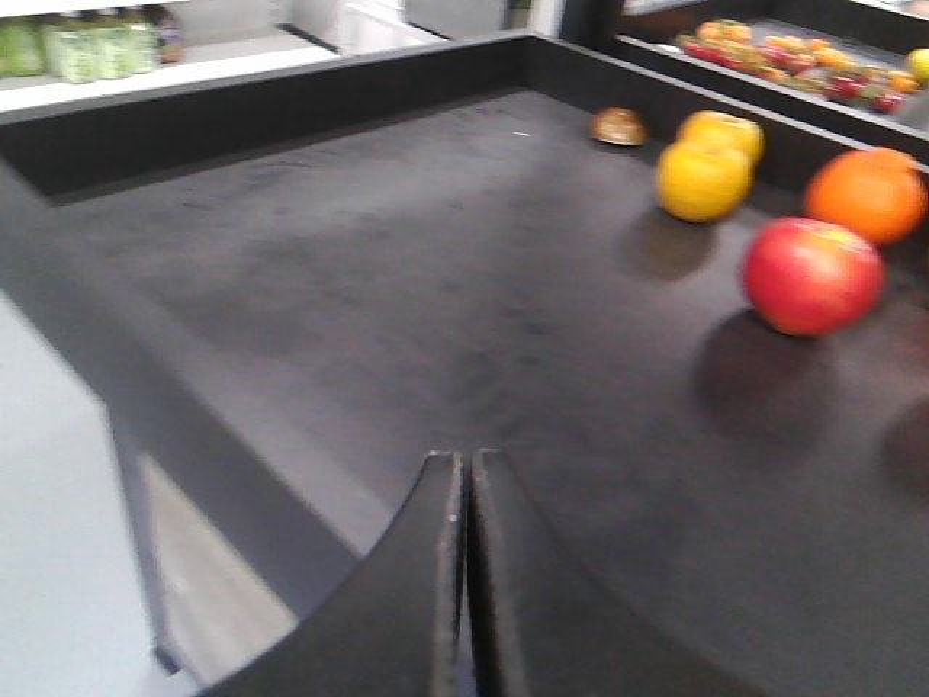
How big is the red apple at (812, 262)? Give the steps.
Actual size ≈ 9.2 cm
Endpoints: (812, 219), (812, 334)
Size in pixels = 334 - 219 = 115 px
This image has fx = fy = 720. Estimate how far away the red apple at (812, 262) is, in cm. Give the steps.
Depth = focal length * actual size / size in pixels = 720 * 9.2 / 115 = 57.6 cm
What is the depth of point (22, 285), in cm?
48.7
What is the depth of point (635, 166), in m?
0.858
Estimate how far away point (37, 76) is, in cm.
220.6
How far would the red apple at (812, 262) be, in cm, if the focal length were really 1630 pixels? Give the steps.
Depth = focal length * actual size / size in pixels = 1630 * 9.2 / 115 = 130.4 cm
